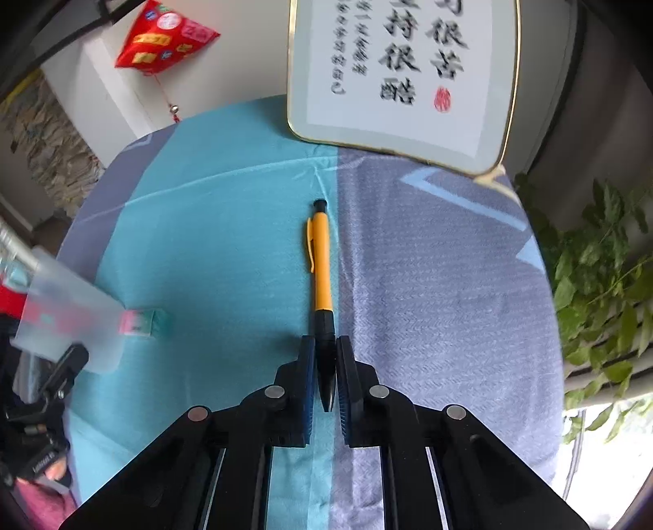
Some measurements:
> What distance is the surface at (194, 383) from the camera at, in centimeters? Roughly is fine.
13 cm
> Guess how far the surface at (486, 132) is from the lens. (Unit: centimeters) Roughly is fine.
14 cm
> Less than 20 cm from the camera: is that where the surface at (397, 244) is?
yes
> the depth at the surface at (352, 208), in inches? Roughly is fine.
7 in
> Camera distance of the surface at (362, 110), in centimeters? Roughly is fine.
17 cm
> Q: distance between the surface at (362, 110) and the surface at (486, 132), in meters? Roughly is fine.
0.10 m
